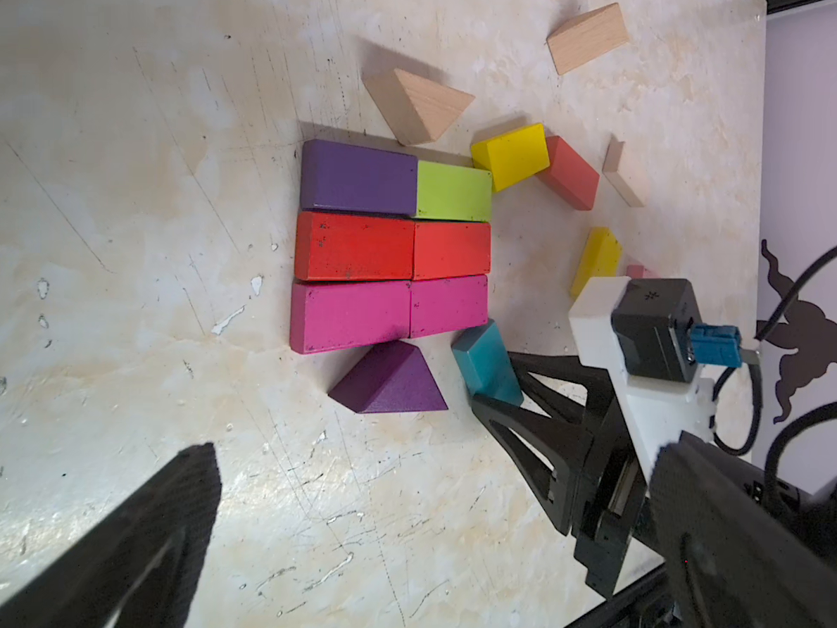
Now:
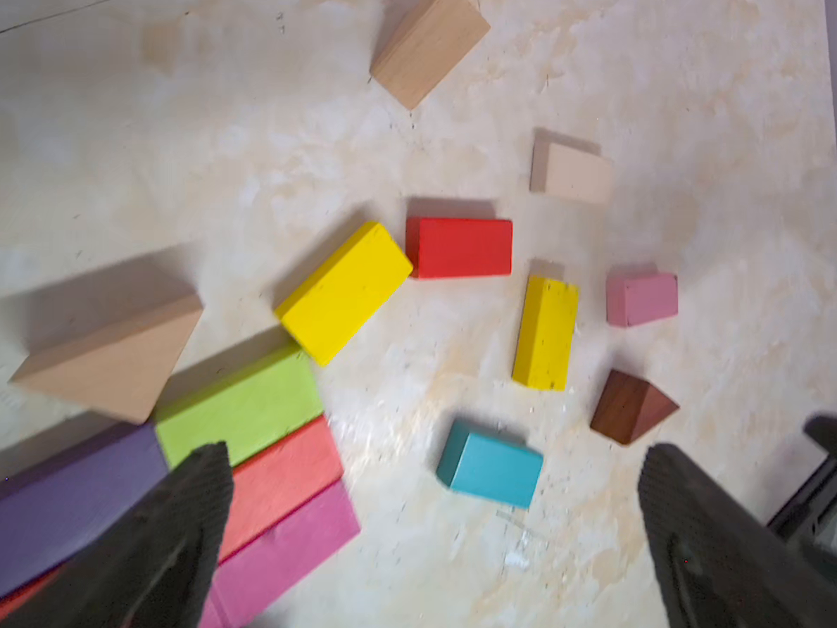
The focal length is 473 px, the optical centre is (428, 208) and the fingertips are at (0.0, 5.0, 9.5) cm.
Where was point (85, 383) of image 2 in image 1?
[417, 96]
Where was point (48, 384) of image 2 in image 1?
[379, 96]
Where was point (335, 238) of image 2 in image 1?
[508, 124]
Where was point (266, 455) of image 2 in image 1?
[459, 225]
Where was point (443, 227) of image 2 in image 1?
[567, 151]
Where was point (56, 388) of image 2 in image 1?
[380, 103]
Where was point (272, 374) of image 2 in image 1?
[475, 175]
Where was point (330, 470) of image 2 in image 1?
[482, 265]
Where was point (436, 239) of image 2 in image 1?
[562, 156]
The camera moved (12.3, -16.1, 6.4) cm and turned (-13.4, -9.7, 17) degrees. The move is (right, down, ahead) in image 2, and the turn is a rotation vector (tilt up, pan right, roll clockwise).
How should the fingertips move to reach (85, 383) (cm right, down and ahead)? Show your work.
Match in image 1: (417, 96)
Lens distortion: small
Corrected for the turn = (417, 96) rotated by (13.4, 9.7, -17) degrees = (446, -33)
Disparity in y = -33 - 383 = -416 px
Pixels from centre = -33 - 208 = -241 px
Depth = (focal length * move down - pixels from centre * move ahead) / disparity = (473 * (-16.1) - (-241) * 6.4) / (-416) = (-7615.3 - (-1542.4)) / (-416) = -6072.9 / (-416) = 14.6 cm
Right of the camera: about -10.6 cm
Down from the camera: about 5.1 cm
From the fingertips = (right, down, depth) - fingertips = (-10.6, 5.1, 14.6) - (0.0, 5.0, 9.5) = (-10.6, 0.1, 5.1) cm
Between the fingers? no
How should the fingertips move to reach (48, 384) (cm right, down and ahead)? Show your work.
Match in image 1: (379, 96)
Lens distortion: small
Corrected for the turn = (379, 96) rotated by (13.4, 9.7, -17) degrees = (408, -18)
Disparity in y = -18 - 384 = -402 px
Pixels from centre = -18 - 208 = -226 px
Depth = (focal length * move down - pixels from centre * move ahead) / disparity = (473 * (-16.1) - (-226) * 6.4) / (-402) = (-7615.3 - (-1446.4)) / (-402) = -6168.9 / (-402) = 15.3 cm
Right of the camera: about -12.3 cm
Down from the camera: about 5.4 cm
From the fingertips = (right, down, depth) - fingertips = (-12.3, 5.4, 15.3) - (0.0, 5.0, 9.5) = (-12.3, 0.4, 5.8) cm
Between the fingers? no
